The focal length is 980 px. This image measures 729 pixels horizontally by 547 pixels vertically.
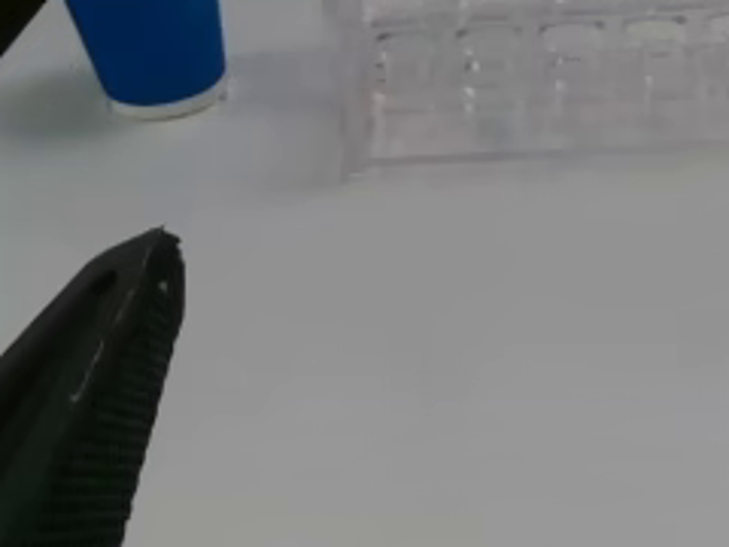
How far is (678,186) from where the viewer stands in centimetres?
38.3

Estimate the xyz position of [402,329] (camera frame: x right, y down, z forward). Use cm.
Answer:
(1.4, 2.0, 33.9)

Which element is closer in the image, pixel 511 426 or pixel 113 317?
pixel 113 317

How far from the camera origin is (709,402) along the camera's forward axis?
0.295m

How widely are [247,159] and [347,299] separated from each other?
0.111 meters

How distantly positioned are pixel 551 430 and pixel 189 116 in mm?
258

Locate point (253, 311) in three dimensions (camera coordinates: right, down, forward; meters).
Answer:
(-0.038, 0.014, 0.357)

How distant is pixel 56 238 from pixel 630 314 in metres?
0.231

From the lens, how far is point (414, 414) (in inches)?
12.12

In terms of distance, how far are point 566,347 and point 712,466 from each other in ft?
0.213

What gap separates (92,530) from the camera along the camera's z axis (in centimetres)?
9.3

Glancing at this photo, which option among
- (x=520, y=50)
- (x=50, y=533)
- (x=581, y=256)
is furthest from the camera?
(x=520, y=50)

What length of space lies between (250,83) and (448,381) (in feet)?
0.762

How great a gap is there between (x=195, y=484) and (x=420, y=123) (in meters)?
0.183

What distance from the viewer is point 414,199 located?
40.0cm

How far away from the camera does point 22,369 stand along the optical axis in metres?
0.095

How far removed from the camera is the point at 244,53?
52.2 centimetres

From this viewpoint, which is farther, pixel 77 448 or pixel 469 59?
pixel 469 59

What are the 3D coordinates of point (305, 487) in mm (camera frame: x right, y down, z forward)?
(-17, 63, 292)

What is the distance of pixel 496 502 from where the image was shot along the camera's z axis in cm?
27.8

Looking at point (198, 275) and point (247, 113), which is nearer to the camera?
point (198, 275)

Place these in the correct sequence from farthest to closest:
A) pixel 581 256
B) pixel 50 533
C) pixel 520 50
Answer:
pixel 520 50
pixel 581 256
pixel 50 533

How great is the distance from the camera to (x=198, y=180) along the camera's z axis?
43.1 cm
